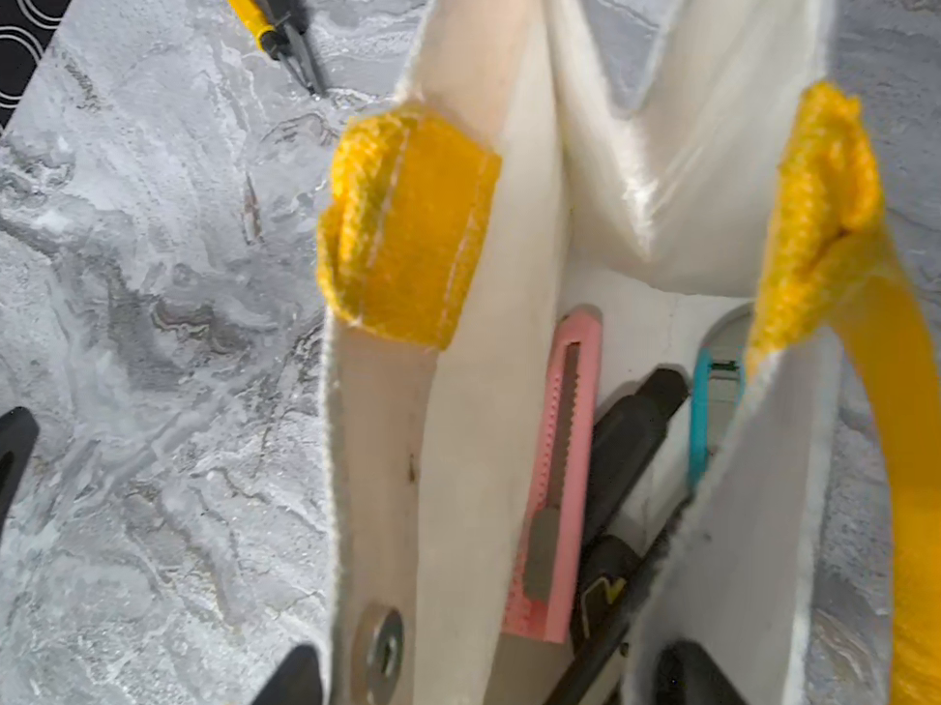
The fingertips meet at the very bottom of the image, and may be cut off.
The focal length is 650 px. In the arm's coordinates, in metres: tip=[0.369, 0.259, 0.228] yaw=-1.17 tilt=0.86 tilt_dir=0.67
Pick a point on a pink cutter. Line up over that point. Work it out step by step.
Pink cutter: pixel (558, 468)
Spot straight below the gripper: (648, 612)
Offset right in the image ~ -0.028 m
Offset up in the image ~ 0.053 m
Image right, in the arm's axes = (cos(yaw), sin(yaw)) = (cos(-1.17), sin(-1.17)) = (0.390, -0.921)
Image up, in the arm's axes = (-sin(yaw), cos(yaw)) = (0.921, 0.390)
Move = offset right * image right + offset up * image up = -0.028 * (0.390, -0.921) + 0.053 * (0.921, 0.390) = (0.038, 0.046) m
Target = tip + move = (0.369, 0.259) + (0.038, 0.046) = (0.407, 0.305) m
Distance to move = sqrt(0.038**2 + 0.046**2) = 0.060 m
Lined up to begin with (within 0.02 m)? 0.060 >= 0.02, so no
